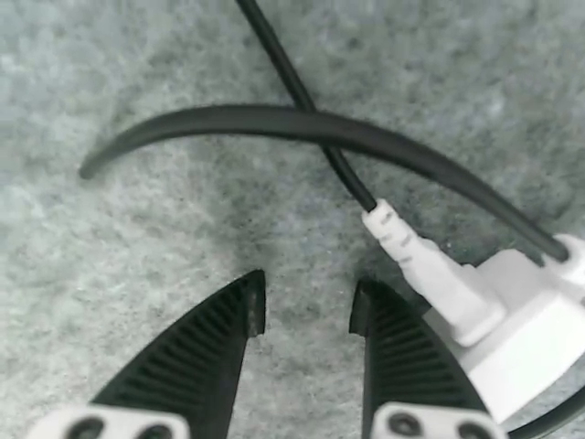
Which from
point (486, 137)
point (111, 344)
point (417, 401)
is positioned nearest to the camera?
point (417, 401)

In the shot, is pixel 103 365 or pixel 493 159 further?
pixel 103 365

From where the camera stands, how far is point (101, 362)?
0.488 feet

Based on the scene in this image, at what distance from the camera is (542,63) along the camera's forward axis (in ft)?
0.30

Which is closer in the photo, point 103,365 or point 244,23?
point 244,23

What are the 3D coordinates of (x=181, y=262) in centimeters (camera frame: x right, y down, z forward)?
(-3.2, 1.4, 12.4)

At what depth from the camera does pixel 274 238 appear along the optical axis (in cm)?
11.8

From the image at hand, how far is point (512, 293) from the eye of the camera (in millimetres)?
103

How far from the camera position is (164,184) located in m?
0.11

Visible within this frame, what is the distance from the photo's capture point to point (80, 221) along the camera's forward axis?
117mm

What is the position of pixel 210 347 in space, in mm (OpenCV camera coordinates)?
(-17, 30, 93)

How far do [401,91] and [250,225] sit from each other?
0.05 meters

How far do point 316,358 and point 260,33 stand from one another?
104mm

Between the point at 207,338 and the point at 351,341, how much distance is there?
59mm

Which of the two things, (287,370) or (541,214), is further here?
(287,370)

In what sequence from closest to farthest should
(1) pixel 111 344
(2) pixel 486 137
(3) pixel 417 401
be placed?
1. (3) pixel 417 401
2. (2) pixel 486 137
3. (1) pixel 111 344

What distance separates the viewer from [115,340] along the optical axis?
142 mm

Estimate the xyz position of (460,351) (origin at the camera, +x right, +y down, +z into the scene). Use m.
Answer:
(0.043, 0.034, 0.104)

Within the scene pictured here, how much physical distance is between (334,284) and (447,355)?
4.2cm

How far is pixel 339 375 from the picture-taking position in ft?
0.48

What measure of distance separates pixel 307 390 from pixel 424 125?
0.335ft

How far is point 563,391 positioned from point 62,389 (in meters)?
0.18

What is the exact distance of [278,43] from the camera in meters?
0.09
